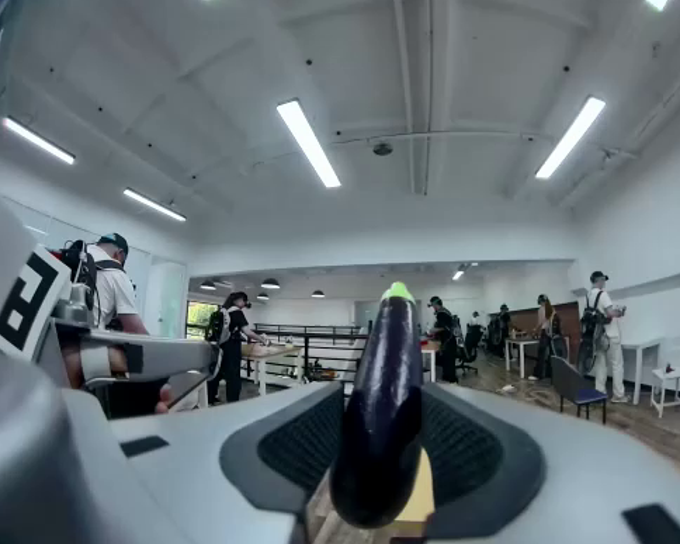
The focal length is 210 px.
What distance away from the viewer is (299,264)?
368.4 centimetres

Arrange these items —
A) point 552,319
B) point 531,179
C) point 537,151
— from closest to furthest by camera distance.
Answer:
1. point 537,151
2. point 531,179
3. point 552,319

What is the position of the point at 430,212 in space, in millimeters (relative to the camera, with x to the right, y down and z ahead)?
(1442, -978, 3154)

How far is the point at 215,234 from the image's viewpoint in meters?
4.603

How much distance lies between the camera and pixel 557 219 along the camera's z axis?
238.6 cm

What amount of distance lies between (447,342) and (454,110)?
11.093 ft

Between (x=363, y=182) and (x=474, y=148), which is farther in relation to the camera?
(x=363, y=182)

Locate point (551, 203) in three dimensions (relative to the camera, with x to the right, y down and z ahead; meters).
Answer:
(3.586, -1.265, 2.457)

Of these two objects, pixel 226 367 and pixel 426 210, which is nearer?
pixel 226 367

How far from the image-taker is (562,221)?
2.341 metres

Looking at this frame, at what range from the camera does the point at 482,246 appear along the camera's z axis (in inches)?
108.96

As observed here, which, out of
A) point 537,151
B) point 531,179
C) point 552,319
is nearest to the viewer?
point 537,151

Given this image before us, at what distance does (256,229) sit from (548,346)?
591.1 cm

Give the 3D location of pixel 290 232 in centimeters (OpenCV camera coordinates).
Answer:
(-92.1, -71.5, 390.7)

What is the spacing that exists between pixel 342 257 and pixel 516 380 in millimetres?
3809

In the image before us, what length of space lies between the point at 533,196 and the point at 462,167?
1526 millimetres

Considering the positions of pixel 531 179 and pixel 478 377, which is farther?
pixel 478 377

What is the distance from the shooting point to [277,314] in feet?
20.211

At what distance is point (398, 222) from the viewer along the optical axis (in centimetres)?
329.5

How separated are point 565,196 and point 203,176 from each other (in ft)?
20.435

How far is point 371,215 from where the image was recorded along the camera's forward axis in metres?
3.468

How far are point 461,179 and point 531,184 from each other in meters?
1.178

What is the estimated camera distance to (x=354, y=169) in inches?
121.62
